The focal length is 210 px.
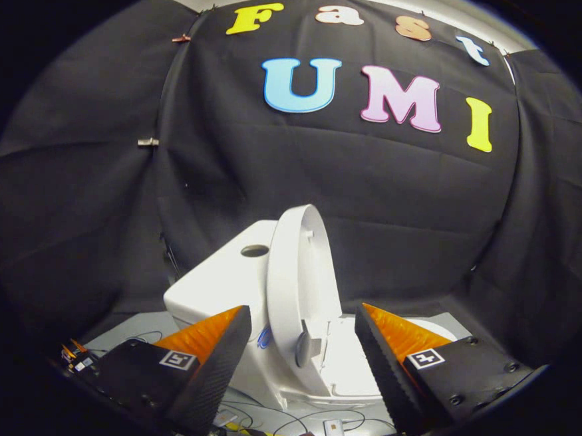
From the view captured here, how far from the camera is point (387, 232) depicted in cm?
89.3

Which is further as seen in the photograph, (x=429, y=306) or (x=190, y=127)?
(x=429, y=306)

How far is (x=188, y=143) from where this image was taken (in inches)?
35.12

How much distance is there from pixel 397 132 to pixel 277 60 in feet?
2.120

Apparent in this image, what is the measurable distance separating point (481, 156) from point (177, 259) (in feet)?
5.673

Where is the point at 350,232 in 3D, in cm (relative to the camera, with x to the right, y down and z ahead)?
(26.2, 7.4, 92.7)

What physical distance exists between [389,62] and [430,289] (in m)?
1.389

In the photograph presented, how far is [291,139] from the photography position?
822mm

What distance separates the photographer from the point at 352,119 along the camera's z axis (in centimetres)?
74.4

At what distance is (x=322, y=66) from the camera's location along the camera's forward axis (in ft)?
2.215

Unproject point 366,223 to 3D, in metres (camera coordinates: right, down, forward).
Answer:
(0.327, 0.029, 0.896)

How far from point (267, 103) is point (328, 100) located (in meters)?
0.256

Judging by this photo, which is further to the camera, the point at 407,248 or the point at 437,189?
the point at 407,248

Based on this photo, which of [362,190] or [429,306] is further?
[429,306]

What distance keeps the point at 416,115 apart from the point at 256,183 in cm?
77.1

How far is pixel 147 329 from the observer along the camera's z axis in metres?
0.639

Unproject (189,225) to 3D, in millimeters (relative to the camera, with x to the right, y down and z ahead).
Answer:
(-543, 48, 1050)

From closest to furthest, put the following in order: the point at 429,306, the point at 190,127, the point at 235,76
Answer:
the point at 235,76
the point at 190,127
the point at 429,306

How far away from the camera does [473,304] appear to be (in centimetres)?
85.2

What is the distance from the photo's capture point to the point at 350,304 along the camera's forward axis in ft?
3.662

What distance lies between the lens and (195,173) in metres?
0.941

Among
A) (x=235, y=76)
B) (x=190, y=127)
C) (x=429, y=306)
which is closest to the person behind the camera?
(x=235, y=76)

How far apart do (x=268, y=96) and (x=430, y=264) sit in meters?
1.216
